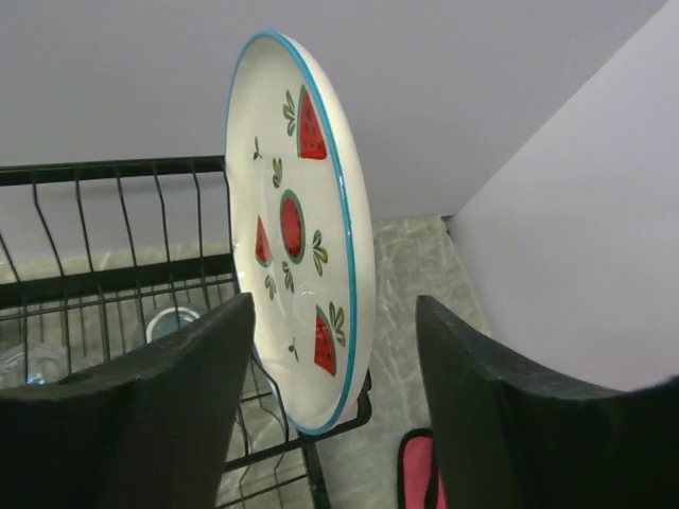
Distance of the white watermelon-print plate from the lens in inches? Return JSON.
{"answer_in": 8.5}
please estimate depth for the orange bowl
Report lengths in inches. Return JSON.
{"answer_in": null}
